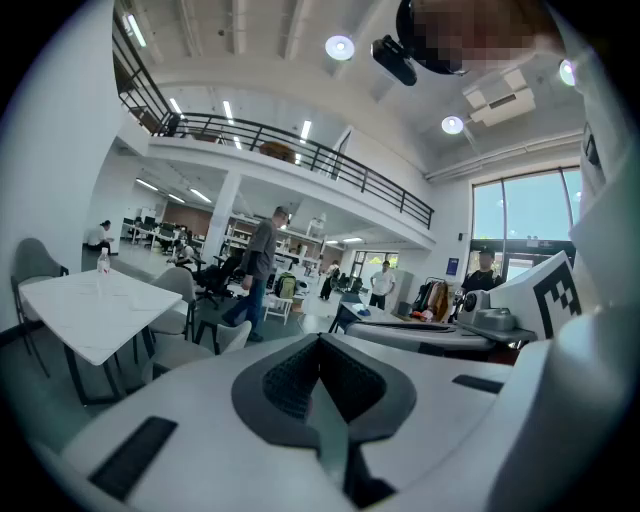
Which one is closer up, the point at (424, 165) or the point at (193, 331)? Answer in a sentence.
Answer: The point at (193, 331) is closer.
How distant is the point at (275, 159) from the point at (424, 165)? In m, please. Tell me briefly.
Answer: Close to 4.56 meters.
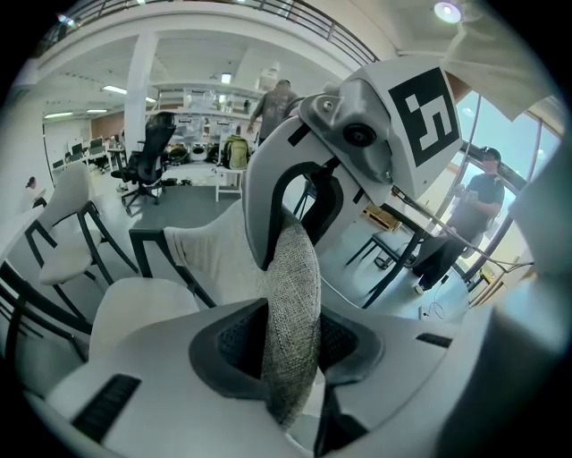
Which one is closer up, the point at (337, 249) or the point at (330, 298)? Answer in a sentence.
Answer: The point at (330, 298) is closer.
How distant is the point at (386, 266) from the point at (184, 211)? In m, please. Tell me briefly.
Answer: Close to 2.57 meters.
